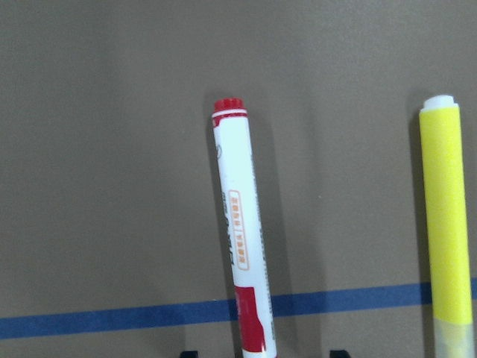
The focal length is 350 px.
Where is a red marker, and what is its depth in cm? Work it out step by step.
Position in the image: (229, 117)
Edge pixels: (228, 230), (261, 226)
Size in the image = √((261 − 228)² + (230 − 226)²) = 33 px
Actual size ≈ 1.4 cm
Depth = focal length × actual size / size in the image = 350 × 1.4 / 33 = 14.8 cm
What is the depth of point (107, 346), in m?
0.160
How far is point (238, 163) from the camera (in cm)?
14.4
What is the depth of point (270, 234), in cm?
15.9
